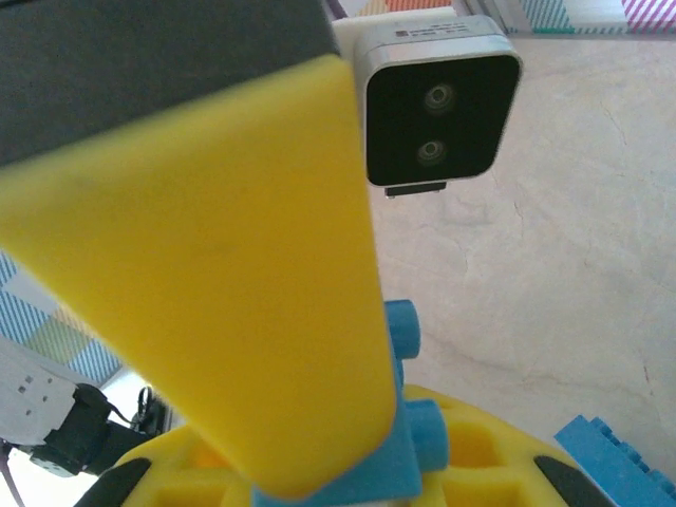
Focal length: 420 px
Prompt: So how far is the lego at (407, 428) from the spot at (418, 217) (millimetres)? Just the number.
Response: 433

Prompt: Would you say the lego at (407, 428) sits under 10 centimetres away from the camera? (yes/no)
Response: Yes

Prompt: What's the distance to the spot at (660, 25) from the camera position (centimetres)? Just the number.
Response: 42.2

